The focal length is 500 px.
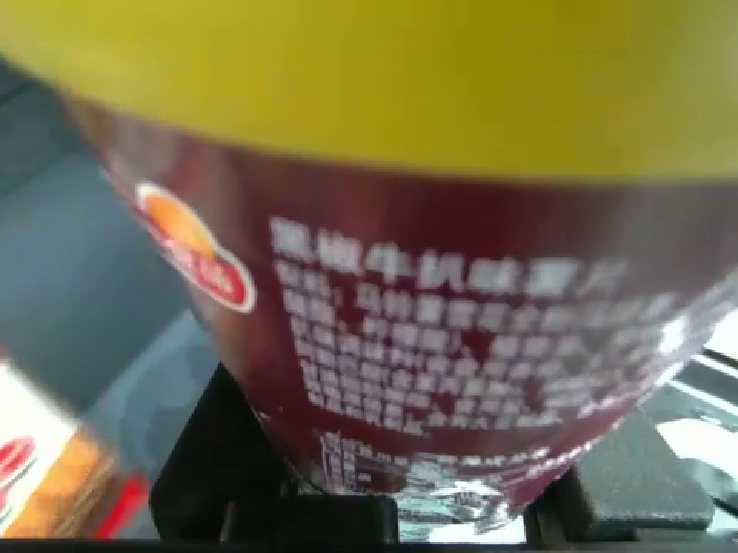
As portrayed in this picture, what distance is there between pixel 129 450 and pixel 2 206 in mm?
203

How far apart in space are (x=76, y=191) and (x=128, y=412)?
173 mm

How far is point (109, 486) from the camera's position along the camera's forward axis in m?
0.19

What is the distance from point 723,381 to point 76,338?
49.2 cm

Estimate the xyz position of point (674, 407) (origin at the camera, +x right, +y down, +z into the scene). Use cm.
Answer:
(25.5, 11.0, 42.6)

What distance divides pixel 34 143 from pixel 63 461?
275 millimetres

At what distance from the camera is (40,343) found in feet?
0.89

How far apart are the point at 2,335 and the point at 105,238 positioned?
0.265ft

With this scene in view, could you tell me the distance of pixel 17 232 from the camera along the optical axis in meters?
0.32

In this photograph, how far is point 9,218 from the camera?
1.054 ft

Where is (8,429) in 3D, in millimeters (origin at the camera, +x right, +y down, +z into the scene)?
(-93, 39, 125)

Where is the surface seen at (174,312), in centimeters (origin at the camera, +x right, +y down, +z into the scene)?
(-11.4, 2.1, 28.9)

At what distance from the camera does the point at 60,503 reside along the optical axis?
16.0cm

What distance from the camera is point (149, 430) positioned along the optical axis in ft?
0.81

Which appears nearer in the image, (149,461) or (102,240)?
(149,461)

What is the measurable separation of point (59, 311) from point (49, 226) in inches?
2.74

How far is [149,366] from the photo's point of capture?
0.27 m

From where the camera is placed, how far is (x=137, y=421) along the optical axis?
25.0cm

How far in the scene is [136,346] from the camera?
27.4 centimetres
